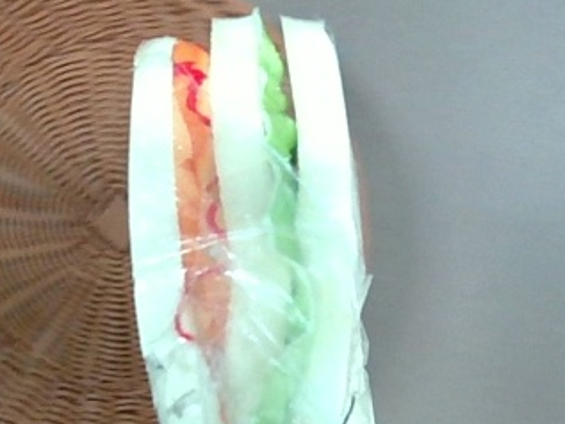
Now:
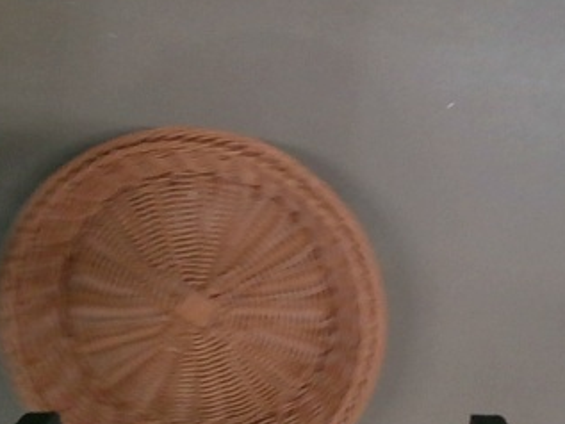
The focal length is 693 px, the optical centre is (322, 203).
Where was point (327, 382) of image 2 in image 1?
hidden
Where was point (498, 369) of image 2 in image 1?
[518, 373]
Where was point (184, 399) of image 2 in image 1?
[91, 346]
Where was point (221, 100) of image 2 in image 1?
out of view
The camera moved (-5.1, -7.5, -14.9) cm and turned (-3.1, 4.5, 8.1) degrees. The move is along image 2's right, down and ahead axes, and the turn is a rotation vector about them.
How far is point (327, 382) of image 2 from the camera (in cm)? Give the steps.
In image 1: hidden, so can't triangulate
Estimated depth ≈ 55.2 cm
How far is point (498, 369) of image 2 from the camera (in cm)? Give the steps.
In image 1: (518, 373)
Lens distortion: small
Corrected for the turn = (518, 373) rotated by (3.1, -4.5, -8.1) degrees = (477, 306)
Disparity in y = 306 - 369 = -63 px
Pixels from centre = 306 - 203 = 103 px
Depth = (focal length × move down - pixels from centre × move ahead) / disparity = (693 × (-7.5) - 103 × (-14.9)) / (-63) = (-5197.5 - (-1534.7)) / (-63) = -3662.8 / (-63) = 58.1 cm
